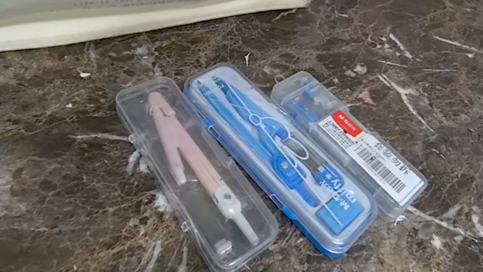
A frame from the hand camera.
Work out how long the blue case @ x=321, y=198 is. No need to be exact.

It measures roughly 155 millimetres.

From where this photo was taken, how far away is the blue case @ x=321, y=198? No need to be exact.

Maybe 236 millimetres.

